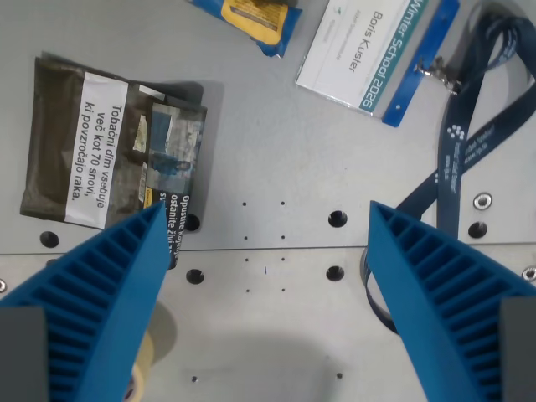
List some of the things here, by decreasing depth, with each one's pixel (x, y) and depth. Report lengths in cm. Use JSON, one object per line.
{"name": "tape roll", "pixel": [140, 373], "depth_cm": 48.2}
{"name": "dark blue lanyard", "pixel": [497, 38], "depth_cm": 40.2}
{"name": "blue yellow snack package", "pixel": [271, 25], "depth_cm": 38.2}

